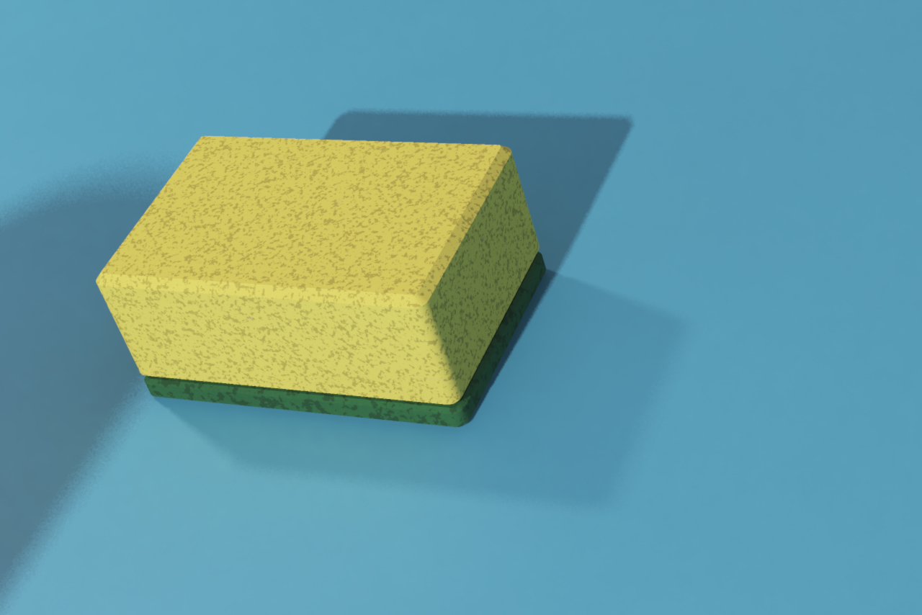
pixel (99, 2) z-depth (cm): 62.5
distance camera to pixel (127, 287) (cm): 43.7
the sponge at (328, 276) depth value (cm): 41.8
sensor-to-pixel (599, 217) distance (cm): 47.3
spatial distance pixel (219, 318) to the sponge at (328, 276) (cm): 3.1
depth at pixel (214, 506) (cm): 43.0
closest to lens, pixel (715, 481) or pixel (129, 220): pixel (715, 481)
